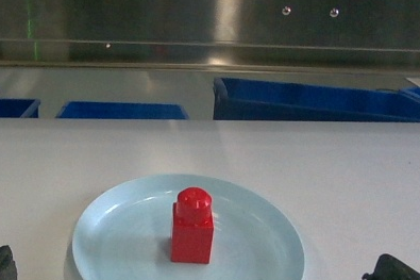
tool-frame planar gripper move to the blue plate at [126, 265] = 3.4 centimetres left / 16.7 centimetres down
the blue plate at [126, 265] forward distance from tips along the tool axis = 17.4 centimetres
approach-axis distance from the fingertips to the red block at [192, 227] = 17.7 centimetres
